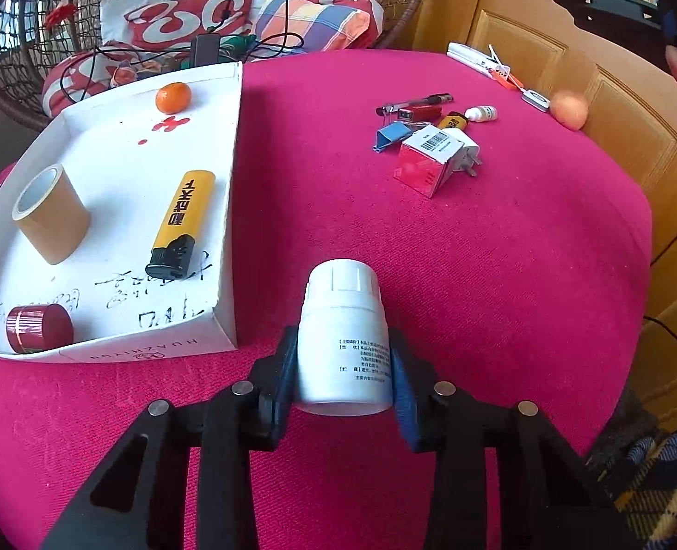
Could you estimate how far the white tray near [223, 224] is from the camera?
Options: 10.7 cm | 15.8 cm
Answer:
10.7 cm
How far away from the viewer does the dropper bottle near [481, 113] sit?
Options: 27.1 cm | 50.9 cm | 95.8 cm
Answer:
27.1 cm
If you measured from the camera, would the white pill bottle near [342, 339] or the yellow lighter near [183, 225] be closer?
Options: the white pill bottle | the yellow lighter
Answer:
the white pill bottle
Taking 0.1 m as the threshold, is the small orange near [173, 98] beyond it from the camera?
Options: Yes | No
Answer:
Yes
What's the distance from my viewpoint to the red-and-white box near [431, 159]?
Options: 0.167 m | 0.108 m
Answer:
0.167 m
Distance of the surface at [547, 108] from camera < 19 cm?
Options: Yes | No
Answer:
No
